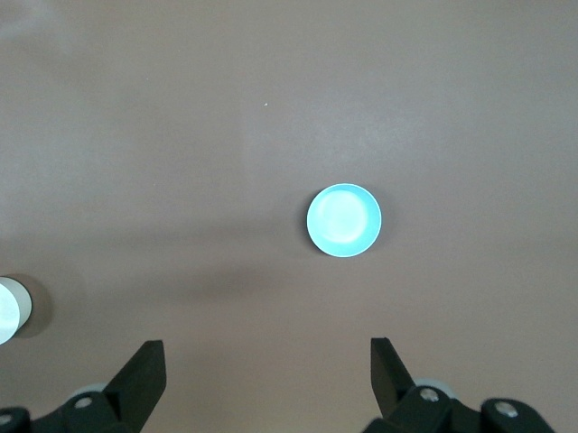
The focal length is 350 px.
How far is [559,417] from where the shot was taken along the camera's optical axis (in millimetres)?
654

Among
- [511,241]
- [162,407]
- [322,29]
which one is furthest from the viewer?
[162,407]

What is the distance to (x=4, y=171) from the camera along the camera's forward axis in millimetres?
593

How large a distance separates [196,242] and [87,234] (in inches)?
7.58

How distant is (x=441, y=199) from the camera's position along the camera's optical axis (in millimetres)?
602

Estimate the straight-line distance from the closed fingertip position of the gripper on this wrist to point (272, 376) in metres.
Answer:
0.534

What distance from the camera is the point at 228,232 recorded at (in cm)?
60.9

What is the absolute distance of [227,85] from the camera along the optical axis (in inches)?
22.71

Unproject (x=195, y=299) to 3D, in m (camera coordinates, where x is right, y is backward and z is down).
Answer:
(-0.171, -0.623, 0.147)

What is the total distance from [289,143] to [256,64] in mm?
140

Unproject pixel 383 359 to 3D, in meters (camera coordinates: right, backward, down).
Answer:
(0.034, -0.128, 0.052)

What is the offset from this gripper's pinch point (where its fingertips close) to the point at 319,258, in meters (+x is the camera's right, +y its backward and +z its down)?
(0.060, -0.452, 0.012)

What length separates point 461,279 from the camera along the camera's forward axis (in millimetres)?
619

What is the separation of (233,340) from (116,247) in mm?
266

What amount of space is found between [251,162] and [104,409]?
51.5 centimetres

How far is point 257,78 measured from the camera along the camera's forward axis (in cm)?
57.6

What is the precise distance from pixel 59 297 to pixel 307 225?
1.525 ft

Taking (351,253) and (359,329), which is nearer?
(351,253)

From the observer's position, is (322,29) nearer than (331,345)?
Yes

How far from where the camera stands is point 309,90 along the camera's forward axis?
1.896 ft

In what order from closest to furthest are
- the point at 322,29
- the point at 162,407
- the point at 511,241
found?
the point at 322,29 < the point at 511,241 < the point at 162,407

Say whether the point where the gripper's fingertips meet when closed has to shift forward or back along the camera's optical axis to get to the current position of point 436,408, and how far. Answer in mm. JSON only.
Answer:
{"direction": "back", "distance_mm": 66}

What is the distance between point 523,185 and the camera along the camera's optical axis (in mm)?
598

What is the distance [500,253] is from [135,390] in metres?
0.650

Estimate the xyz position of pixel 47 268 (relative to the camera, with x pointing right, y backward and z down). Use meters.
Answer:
(-0.434, -0.616, 0.090)

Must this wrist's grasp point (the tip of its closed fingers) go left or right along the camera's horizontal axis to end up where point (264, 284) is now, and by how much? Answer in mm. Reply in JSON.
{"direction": "left", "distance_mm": 37}

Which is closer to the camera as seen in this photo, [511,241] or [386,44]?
[386,44]
